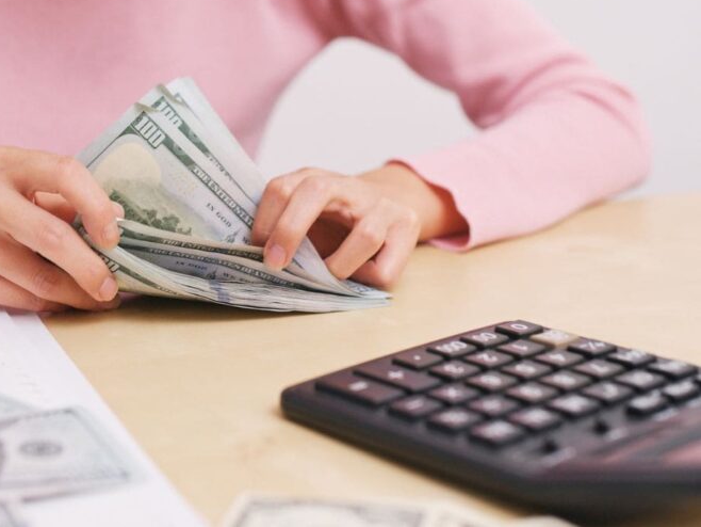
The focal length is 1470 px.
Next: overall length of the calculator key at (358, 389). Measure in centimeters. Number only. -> 3.0
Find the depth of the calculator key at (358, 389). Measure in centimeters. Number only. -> 52.1
